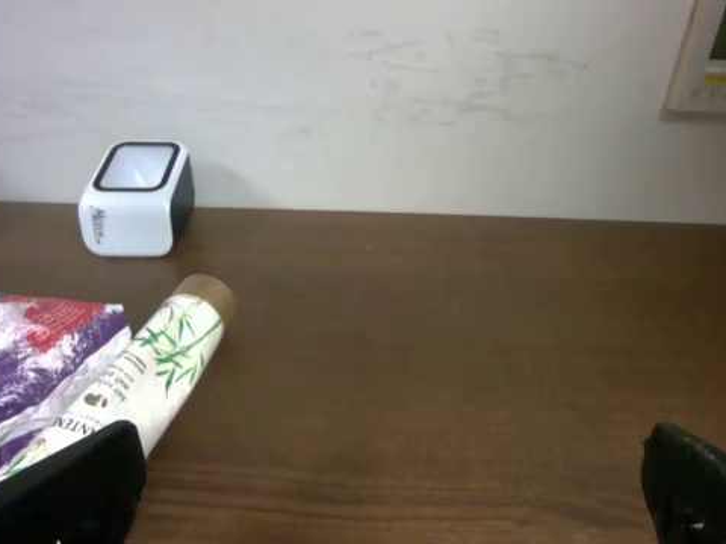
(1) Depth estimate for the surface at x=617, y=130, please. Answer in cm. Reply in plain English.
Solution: In camera coordinates, the surface at x=617, y=130 has a depth of 56.5 centimeters.
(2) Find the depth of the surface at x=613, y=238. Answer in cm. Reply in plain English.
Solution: From the viewpoint of this photo, the surface at x=613, y=238 is 57.5 centimeters away.
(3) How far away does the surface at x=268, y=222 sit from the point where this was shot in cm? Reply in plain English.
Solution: Measured from the camera, the surface at x=268, y=222 is 59.4 centimeters away.
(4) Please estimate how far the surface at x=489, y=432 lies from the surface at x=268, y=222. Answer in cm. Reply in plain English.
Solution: The distance from the surface at x=489, y=432 to the surface at x=268, y=222 is 37.8 centimeters.
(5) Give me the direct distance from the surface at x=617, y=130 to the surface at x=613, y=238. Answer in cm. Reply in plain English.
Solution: The segment joining the surface at x=617, y=130 and the surface at x=613, y=238 has a length of 12.7 centimeters.
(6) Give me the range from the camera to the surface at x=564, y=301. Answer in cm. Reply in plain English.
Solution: The camera sees the surface at x=564, y=301 at a depth of 45.3 centimeters.
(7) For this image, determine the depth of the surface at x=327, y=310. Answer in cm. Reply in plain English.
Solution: The surface at x=327, y=310 has a depth from the camera of 43.6 centimeters.
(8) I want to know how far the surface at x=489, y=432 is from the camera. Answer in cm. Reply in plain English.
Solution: Looking through the camera, the surface at x=489, y=432 is about 31.3 centimeters away.
